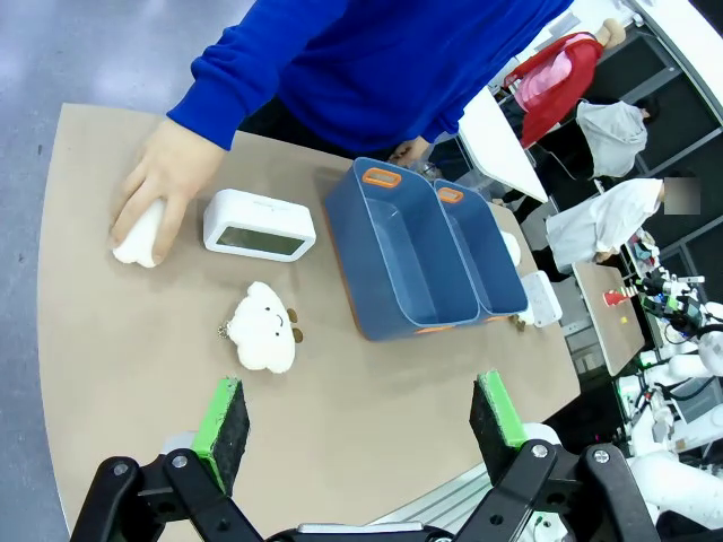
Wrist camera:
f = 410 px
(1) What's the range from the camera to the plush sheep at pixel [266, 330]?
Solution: 17.4 in
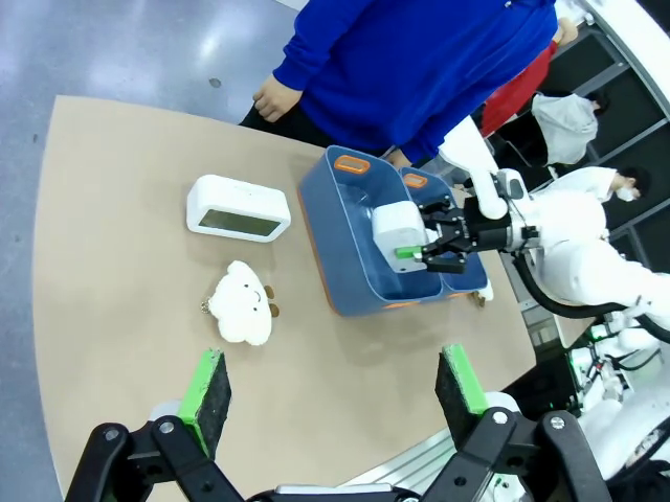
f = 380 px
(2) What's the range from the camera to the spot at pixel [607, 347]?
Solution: 59.8 in
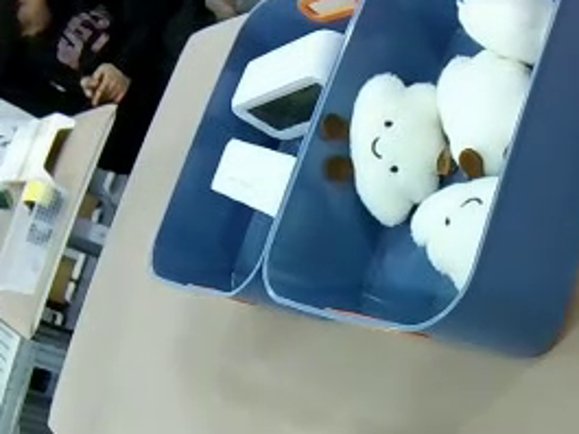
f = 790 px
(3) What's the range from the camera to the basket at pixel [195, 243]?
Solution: 28.7 in
